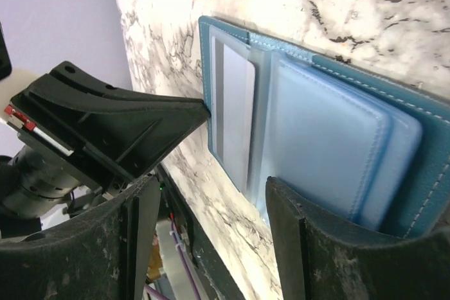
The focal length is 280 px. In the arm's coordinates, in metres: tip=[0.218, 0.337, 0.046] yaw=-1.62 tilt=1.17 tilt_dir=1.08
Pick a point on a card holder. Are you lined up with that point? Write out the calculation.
Card holder: at (445, 152)
Going straight down, the gripper lands at: (255, 171)
Error right in the picture ≈ 0.084 m
Error up in the picture ≈ 0.052 m
Picture right, in the arm's axes = (cos(yaw), sin(yaw)) = (cos(-1.62), sin(-1.62)) = (-0.049, -0.999)
Picture up, in the arm's axes = (-sin(yaw), cos(yaw)) = (0.999, -0.049)
Move = error right · picture right + error up · picture up = 0.084 · (-0.049, -0.999) + 0.052 · (0.999, -0.049) = (0.048, -0.086) m
New position = tip + move = (0.218, 0.337) + (0.048, -0.086) = (0.266, 0.251) m
Distance to move = √(0.048² + (-0.086)²) = 0.098 m
Lined up (within 0.02 m)? 0.098 ≥ 0.02, so no
